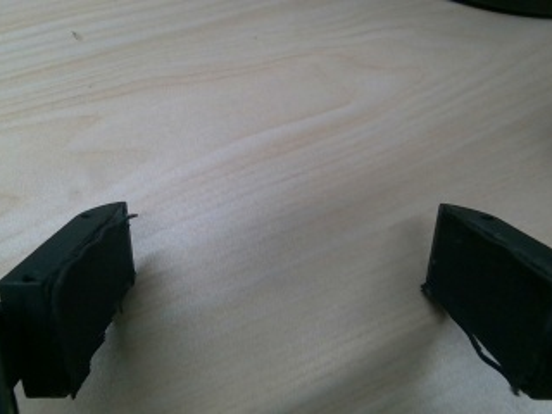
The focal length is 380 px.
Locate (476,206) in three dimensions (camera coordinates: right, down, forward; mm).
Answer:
(61, 0, 118)

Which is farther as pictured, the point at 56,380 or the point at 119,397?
the point at 119,397

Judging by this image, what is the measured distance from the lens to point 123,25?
149 mm

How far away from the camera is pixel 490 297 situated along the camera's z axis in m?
0.077

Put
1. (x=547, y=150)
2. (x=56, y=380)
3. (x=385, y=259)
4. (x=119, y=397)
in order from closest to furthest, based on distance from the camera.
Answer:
1. (x=56, y=380)
2. (x=119, y=397)
3. (x=385, y=259)
4. (x=547, y=150)

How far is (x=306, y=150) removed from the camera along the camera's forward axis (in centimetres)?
12.4

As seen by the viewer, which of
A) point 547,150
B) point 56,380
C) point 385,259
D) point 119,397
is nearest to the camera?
point 56,380

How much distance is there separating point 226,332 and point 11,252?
6.6 cm

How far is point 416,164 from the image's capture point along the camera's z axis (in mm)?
124

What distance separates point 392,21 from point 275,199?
99 millimetres

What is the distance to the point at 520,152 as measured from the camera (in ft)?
0.423

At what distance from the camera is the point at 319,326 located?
9.8 centimetres

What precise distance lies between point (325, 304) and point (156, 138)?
76mm

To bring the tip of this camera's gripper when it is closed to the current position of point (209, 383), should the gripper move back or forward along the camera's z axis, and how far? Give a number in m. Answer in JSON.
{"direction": "back", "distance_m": 0.024}

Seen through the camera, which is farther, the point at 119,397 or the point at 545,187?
the point at 545,187

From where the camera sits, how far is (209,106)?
131mm

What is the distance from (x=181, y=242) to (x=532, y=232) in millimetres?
103

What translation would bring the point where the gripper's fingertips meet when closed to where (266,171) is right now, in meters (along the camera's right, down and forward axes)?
(-0.005, -0.019, 0.006)

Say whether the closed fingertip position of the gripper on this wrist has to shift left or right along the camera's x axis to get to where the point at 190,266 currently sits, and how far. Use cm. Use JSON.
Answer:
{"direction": "left", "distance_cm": 2.6}

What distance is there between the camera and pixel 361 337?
0.097m

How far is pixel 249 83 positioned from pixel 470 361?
0.110 metres

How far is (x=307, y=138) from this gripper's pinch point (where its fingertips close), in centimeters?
3.4

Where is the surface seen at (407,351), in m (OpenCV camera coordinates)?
(0.033, 0.036, 0.096)

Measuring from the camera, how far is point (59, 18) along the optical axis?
0.150m

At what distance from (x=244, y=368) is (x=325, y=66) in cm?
11.0

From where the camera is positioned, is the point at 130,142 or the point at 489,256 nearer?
the point at 489,256

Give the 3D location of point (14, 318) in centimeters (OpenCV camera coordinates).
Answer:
(-4.1, 1.8, 5.6)
